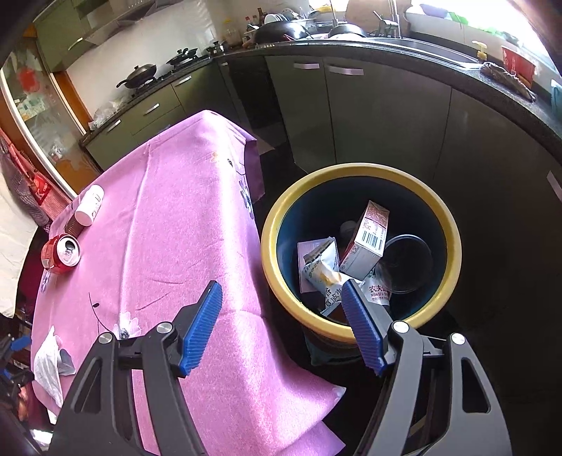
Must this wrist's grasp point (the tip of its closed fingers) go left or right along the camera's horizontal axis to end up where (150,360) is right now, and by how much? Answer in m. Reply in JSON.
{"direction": "left", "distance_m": 0.044}

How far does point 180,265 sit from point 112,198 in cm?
29.7

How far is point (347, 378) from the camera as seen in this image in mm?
606

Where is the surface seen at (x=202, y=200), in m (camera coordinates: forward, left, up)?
(0.243, 0.090, 0.037)

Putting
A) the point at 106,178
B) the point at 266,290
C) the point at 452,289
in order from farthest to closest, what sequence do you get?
the point at 106,178 > the point at 266,290 > the point at 452,289

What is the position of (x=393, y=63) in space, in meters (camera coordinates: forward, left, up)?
(0.308, -0.245, 0.361)

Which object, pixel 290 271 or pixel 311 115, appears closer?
pixel 290 271

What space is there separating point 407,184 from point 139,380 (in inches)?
14.96

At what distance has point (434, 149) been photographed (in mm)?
367

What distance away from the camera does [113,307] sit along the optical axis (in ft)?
0.603

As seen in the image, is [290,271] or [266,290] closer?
[266,290]

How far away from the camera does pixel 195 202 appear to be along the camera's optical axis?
9.63 inches

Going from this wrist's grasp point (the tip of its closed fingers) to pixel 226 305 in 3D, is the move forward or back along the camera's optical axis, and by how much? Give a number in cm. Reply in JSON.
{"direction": "forward", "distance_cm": 3.0}

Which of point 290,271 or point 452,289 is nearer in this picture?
point 452,289

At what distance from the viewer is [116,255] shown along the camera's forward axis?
0.766 ft

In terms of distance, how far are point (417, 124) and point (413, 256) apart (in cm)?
32.9

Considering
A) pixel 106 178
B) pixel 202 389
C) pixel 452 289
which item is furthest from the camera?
pixel 106 178

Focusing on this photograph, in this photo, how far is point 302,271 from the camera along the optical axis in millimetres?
274

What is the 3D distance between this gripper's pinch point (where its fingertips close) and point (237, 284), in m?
0.058

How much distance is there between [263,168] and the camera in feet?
4.402

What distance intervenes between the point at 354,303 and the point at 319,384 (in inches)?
6.04

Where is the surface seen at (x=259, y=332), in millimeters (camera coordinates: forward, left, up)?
(165, 16, -84)

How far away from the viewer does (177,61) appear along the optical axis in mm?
1277

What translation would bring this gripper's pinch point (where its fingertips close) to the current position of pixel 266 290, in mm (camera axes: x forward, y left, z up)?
(101, 14, -28)

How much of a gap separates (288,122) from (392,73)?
696 millimetres

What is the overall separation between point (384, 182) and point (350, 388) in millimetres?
698

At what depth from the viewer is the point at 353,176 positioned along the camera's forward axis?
0.287 m
